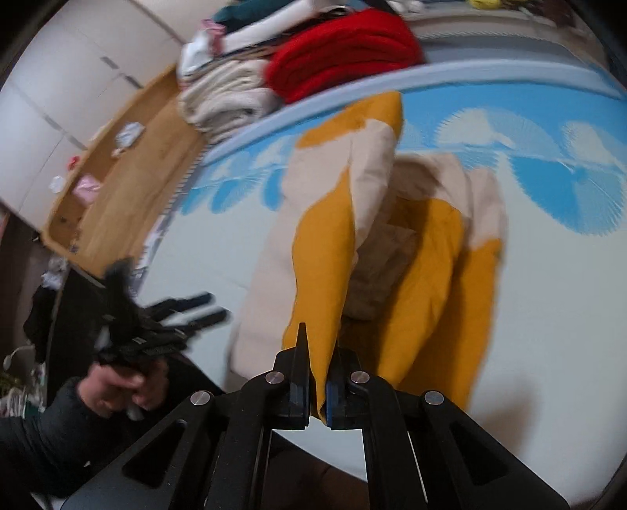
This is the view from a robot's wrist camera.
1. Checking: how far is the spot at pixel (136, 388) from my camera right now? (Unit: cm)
20.6
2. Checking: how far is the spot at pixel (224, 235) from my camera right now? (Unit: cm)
60.2
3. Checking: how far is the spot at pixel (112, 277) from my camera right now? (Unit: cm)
17.9
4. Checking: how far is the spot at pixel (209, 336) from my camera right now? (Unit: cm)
44.2
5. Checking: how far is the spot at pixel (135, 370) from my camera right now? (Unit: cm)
20.7
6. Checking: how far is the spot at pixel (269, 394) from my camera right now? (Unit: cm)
7.1
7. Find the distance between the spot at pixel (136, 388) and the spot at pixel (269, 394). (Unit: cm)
26.7
